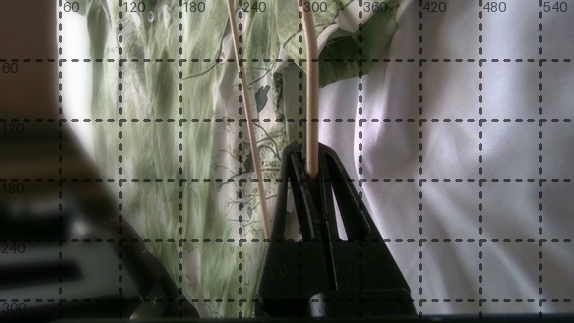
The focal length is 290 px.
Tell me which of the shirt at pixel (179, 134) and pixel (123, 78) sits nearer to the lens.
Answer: the shirt at pixel (179, 134)
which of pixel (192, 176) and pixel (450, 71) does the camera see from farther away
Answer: pixel (192, 176)
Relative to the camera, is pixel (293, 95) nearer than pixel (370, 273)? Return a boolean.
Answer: false
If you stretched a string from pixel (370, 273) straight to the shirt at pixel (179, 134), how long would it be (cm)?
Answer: 25.9 centimeters
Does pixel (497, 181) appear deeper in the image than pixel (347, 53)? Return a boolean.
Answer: false
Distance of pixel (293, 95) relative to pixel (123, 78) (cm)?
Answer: 35.2 centimeters
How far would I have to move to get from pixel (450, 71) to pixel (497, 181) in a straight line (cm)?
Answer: 4.6 centimeters
